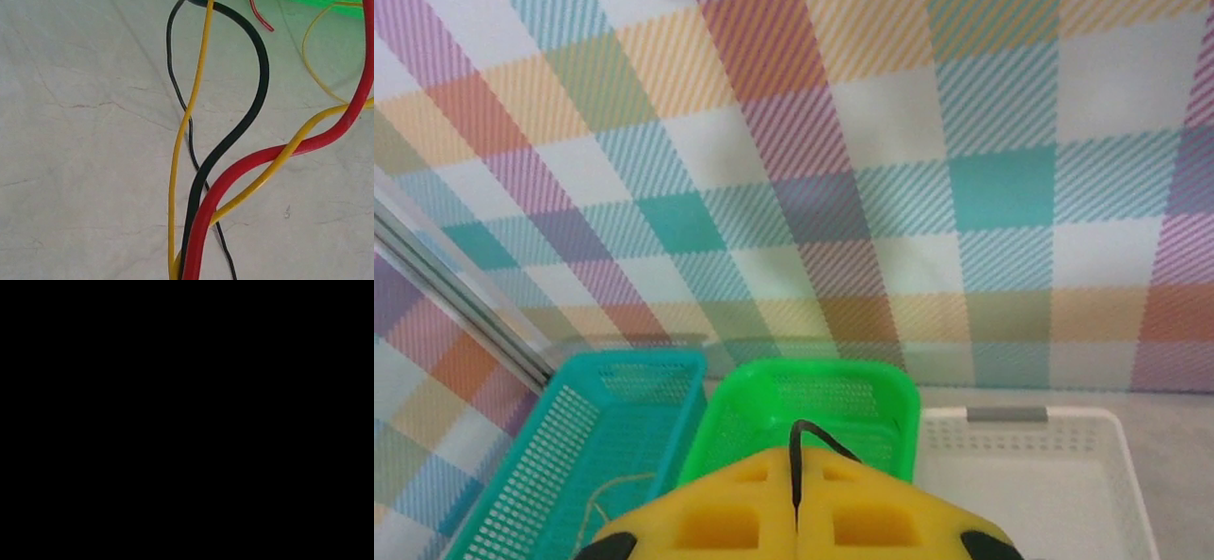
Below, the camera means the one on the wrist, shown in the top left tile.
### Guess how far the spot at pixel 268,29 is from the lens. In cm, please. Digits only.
31.2

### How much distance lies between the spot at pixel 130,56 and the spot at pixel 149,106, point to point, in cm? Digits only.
3.7

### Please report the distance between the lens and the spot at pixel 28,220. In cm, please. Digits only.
22.8

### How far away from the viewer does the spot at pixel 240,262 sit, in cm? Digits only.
27.9

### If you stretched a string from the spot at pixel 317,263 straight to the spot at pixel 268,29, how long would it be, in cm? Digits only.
19.9

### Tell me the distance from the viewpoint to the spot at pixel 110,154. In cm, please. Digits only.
25.2

